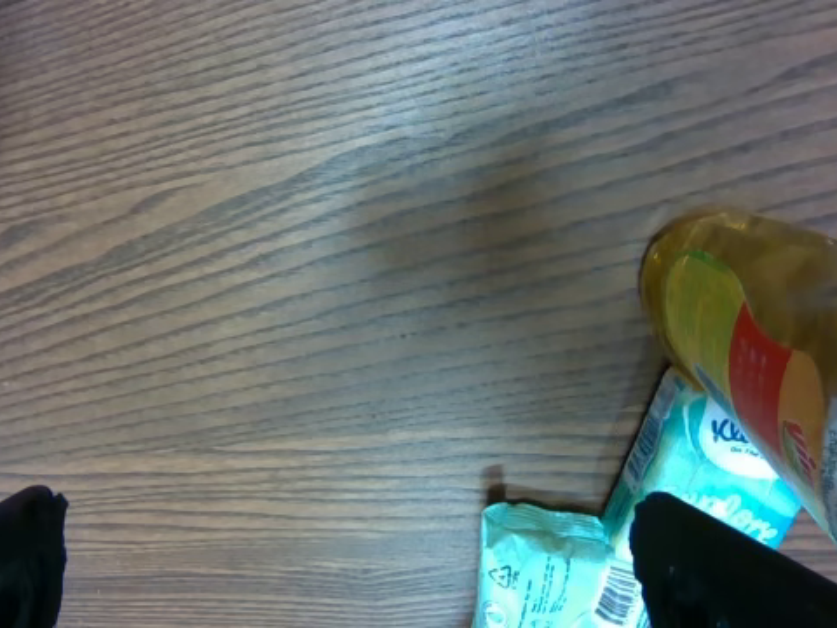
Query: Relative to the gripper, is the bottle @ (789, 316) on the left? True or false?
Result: false
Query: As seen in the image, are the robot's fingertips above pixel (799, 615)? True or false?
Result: True.
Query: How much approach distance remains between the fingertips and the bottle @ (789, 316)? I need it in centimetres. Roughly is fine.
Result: Roughly 3cm.
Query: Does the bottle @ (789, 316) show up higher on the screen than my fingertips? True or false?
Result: True.
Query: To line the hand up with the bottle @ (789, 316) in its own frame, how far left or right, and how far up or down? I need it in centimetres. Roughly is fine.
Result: Right 9cm / up 2cm.
